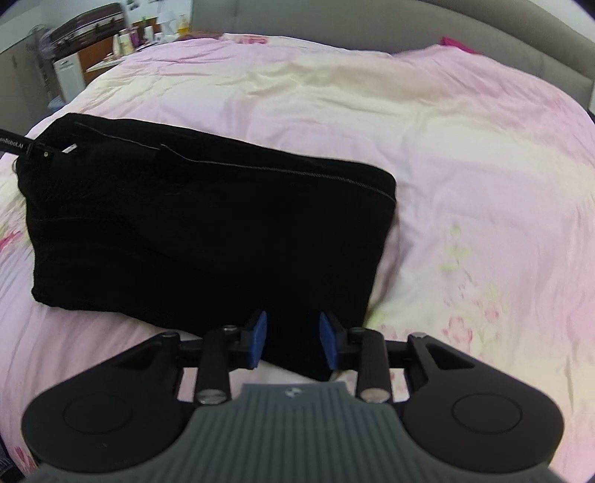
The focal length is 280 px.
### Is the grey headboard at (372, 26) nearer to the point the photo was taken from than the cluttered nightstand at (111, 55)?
Yep.

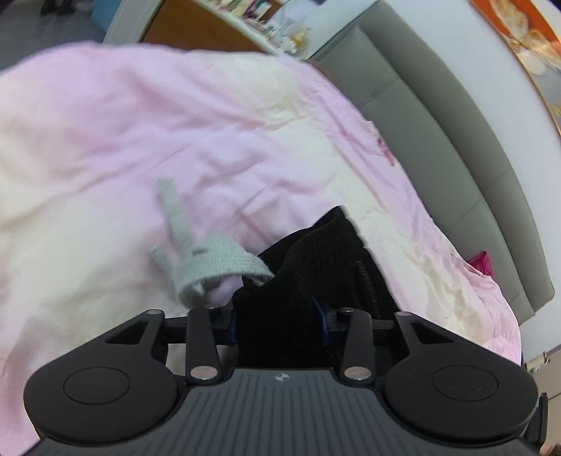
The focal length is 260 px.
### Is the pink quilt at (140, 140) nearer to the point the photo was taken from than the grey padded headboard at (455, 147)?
Yep.

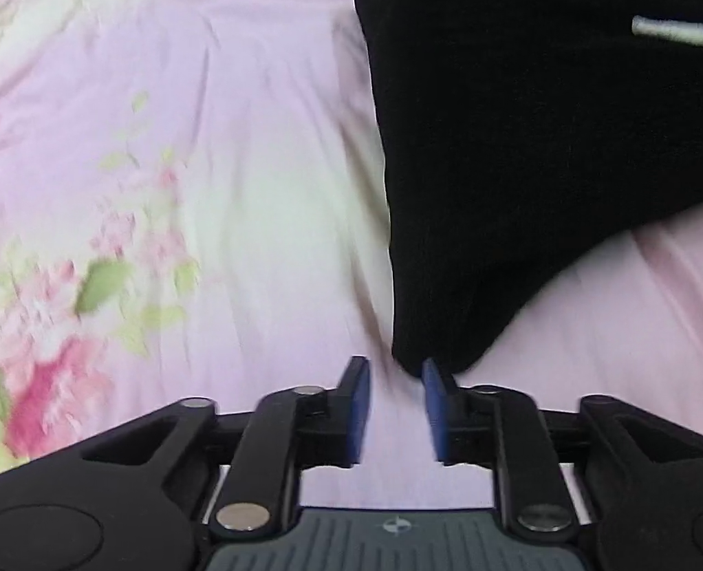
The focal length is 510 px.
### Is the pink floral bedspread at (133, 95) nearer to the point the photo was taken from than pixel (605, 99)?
Nope.

